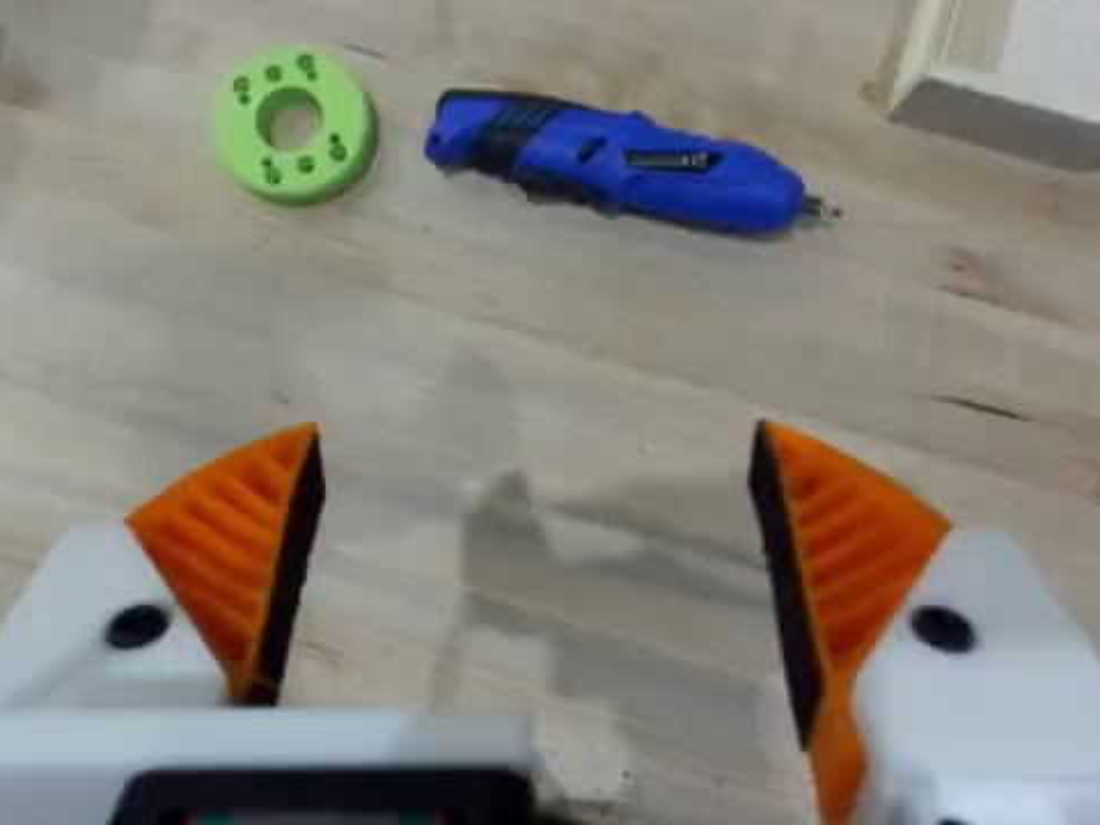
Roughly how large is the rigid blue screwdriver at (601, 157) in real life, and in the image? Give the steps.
True size ≈ 22.1 cm
Endpoints: (430, 123), (821, 202)
Apparent size = √((821 − 430)² + (202 − 123)²) = 399 px
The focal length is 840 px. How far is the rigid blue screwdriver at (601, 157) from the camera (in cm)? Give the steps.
Depth = focal length × true size / apparent size = 840 × 22.1 / 399 = 46.5 cm
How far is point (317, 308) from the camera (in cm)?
47.7
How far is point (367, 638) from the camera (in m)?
0.458
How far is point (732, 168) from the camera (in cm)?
43.3
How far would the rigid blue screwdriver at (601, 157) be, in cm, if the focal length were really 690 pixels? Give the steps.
Depth = focal length × true size / apparent size = 690 × 22.1 / 399 = 38.2 cm
